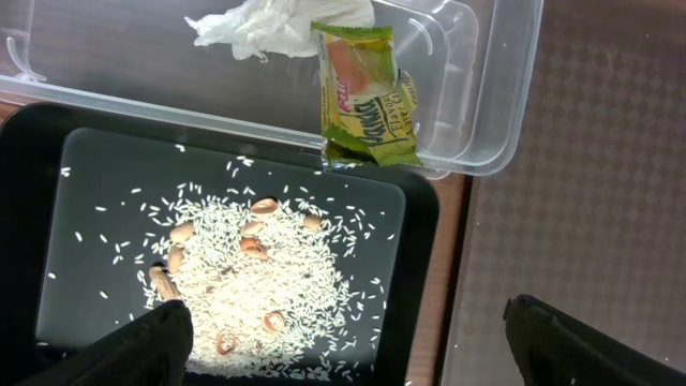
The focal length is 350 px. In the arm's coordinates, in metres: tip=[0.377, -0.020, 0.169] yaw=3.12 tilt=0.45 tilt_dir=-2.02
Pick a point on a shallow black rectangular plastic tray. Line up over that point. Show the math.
Shallow black rectangular plastic tray: at (36, 129)
Going straight down, the gripper lands at: (298, 226)
Offset right in the picture ≈ -0.159 m
Offset up in the picture ≈ 0.066 m
Picture right, in the arm's axes = (cos(yaw), sin(yaw)) = (cos(3.12), sin(3.12)) = (-1.000, 0.022)
Picture up, in the arm's axes = (-sin(yaw), cos(yaw)) = (-0.022, -1.000)
Move = offset right × picture right + offset up × picture up = -0.159 × (-1.000, 0.022) + 0.066 × (-0.022, -1.000) = (0.158, -0.069) m
Goal = tip + move = (0.377, -0.020) + (0.158, -0.069) = (0.535, -0.089) m
Length of the move = √(0.158² + (-0.069)²) = 0.172 m
Lined up already (within 0.02 m)? 0.172 ≥ 0.02, so no
